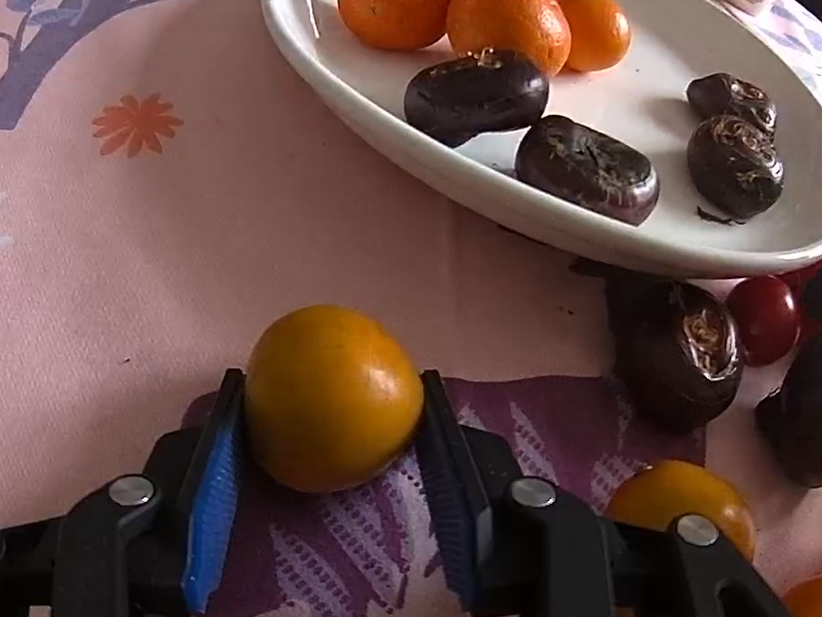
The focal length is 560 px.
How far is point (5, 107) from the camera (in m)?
0.19
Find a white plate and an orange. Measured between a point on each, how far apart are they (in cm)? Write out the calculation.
White plate: at (687, 37), depth ≈ 24.4 cm
Orange: at (335, 392), depth ≈ 9.6 cm
Gap in the image plane ≈ 24.2 cm
Depth gap = 24.4 - 9.6 = 14.8 cm
Straight-line distance = √(gap in the image plane² + depth gap²) = √(24.2² + 14.8²) = 28.4 cm
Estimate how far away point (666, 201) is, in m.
0.17
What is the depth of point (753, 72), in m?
0.22
